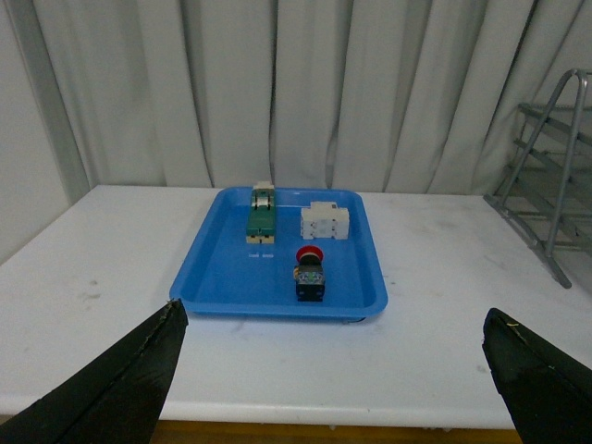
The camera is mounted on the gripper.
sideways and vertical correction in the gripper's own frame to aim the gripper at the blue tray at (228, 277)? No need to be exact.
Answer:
Move 0.10 m to the left and 0.25 m down.
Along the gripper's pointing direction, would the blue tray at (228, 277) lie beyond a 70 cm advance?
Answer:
No.
